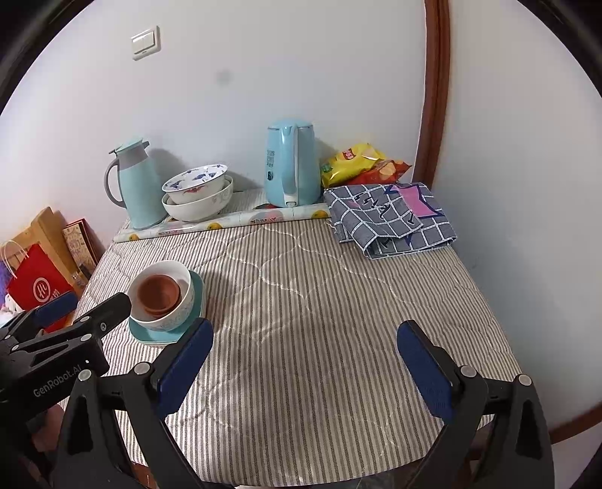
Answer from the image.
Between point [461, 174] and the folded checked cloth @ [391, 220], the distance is 29cm.
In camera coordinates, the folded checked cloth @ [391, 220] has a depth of 47cm.
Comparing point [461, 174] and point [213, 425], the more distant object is point [461, 174].
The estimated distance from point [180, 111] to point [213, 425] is 70cm.
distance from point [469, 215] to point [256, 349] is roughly 61cm
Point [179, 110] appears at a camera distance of 47cm.
